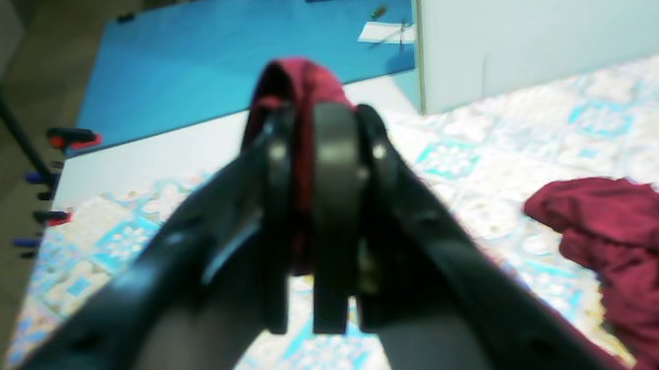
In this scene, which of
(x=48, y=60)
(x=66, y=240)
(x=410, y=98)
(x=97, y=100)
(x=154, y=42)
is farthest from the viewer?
(x=48, y=60)

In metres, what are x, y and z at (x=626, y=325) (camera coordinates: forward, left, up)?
(0.557, -0.306, -0.144)

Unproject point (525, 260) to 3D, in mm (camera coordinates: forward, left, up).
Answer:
(657, -238, -92)

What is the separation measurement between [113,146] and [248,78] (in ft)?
0.99

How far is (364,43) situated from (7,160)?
1930 mm

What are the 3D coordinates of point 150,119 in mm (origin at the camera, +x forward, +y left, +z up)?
(1050, 351, 129)

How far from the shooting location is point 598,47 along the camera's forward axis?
0.91m

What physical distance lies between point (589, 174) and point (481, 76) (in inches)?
9.18

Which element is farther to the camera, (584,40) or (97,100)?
(97,100)

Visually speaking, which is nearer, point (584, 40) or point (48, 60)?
point (584, 40)

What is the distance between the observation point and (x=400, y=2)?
1.25m

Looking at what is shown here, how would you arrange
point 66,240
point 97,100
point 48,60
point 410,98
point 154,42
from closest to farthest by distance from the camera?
point 66,240, point 410,98, point 97,100, point 154,42, point 48,60

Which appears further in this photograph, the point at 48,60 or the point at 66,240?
the point at 48,60

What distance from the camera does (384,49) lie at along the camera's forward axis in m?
1.10

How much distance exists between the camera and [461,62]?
85.2 cm

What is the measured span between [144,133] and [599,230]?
784mm

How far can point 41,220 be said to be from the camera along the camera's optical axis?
85.6cm

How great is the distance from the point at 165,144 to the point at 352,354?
56.2 cm

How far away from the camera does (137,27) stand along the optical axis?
141.9 cm

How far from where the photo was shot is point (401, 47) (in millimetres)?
1089

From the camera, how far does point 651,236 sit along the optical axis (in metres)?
0.62

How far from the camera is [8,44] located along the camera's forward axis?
3.10 metres

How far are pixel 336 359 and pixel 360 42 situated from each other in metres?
0.74
